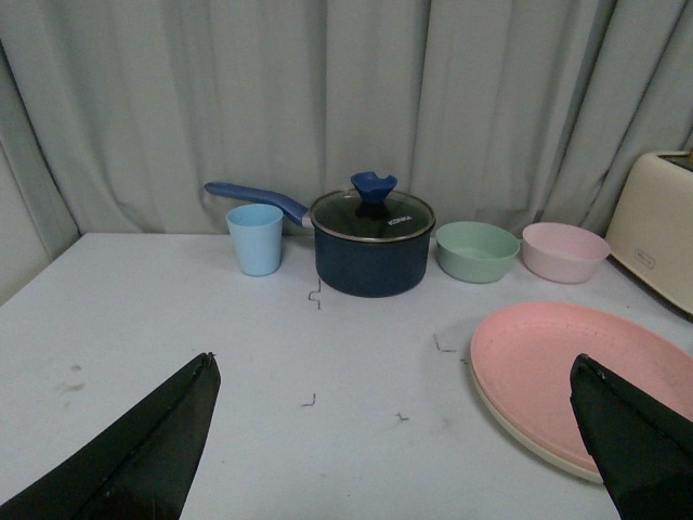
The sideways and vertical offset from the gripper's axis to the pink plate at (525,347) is 19.0 cm right and 24.7 cm down.
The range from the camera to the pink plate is 47.7 cm.
